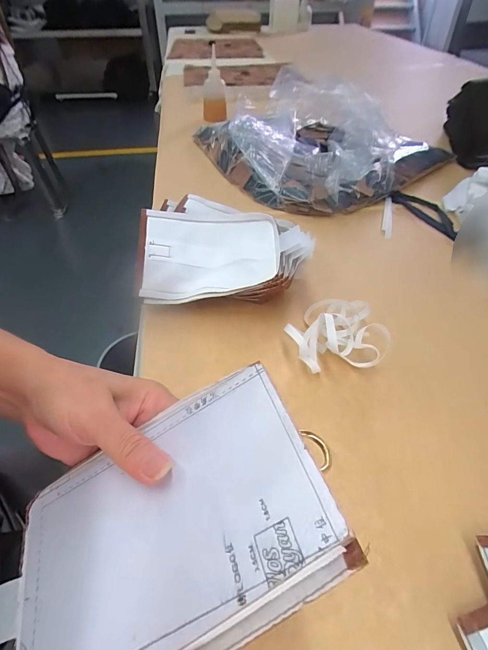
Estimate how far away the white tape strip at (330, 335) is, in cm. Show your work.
Endpoints: (284, 332), (389, 333)
Physical size ≈ 12.1 cm
Size in the image = √((389 − 284)² + (333 − 332)²) = 105 px
Focal length ≈ 360 px
Depth = focal length × physical size / size in the image = 360 × 12.1 / 105 = 41.5 cm
